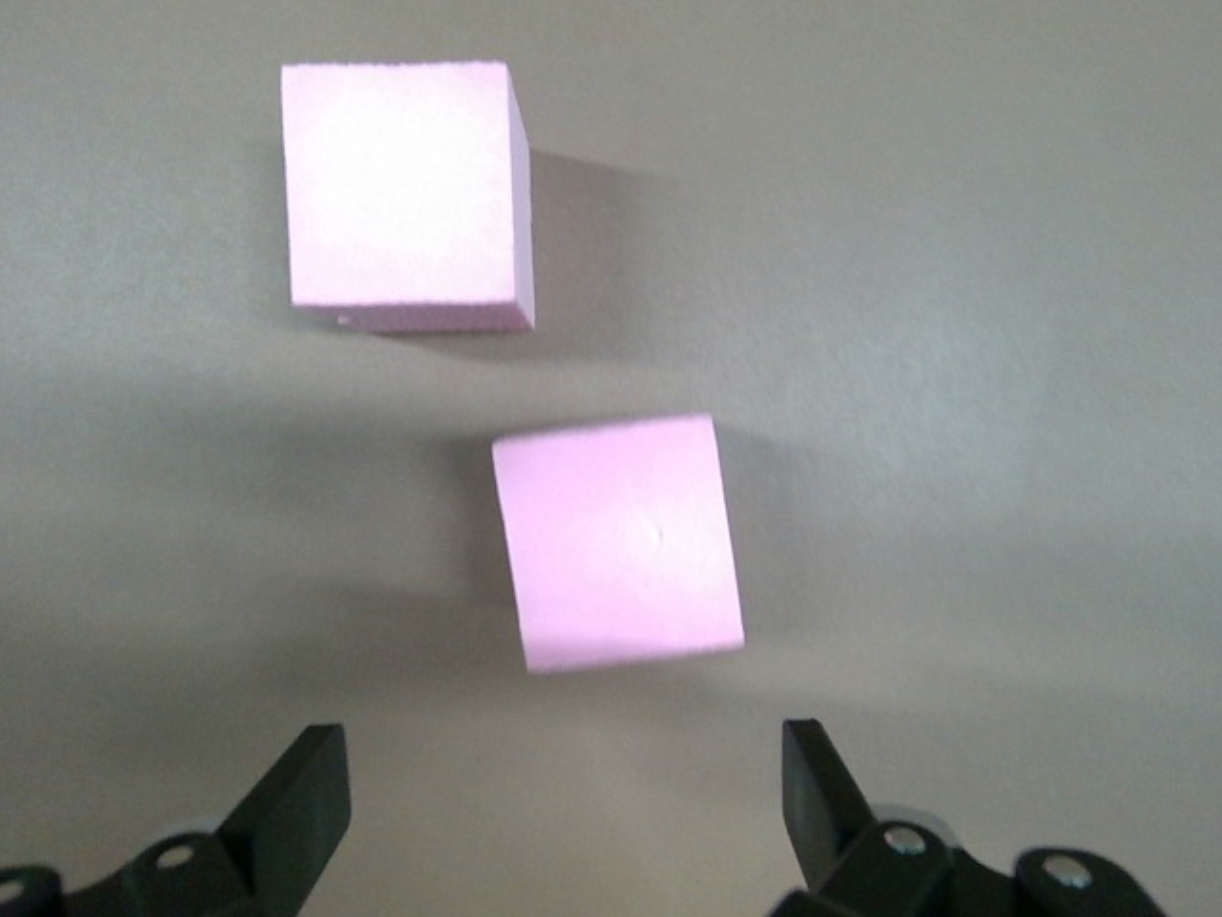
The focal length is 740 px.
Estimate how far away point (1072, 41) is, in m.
0.250
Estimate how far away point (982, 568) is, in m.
0.259
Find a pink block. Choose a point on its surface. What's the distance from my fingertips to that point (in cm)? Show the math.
Where the fingertips would meet: at (566, 731), depth: about 16.4 cm
Pink block: at (617, 530), depth: about 20.0 cm
Forward = object depth - fingertip depth = 20.0 - 16.4 = 3.6 cm
Right of the fingertips: about 1.1 cm
Down from the fingertips: about -4.1 cm
Total distance = sqrt(forward^2 + right^2 + down^2) = sqrt(3.6^2 + 1.1^2 + (-4.1)^2) = 5.6 cm
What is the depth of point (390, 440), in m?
0.254
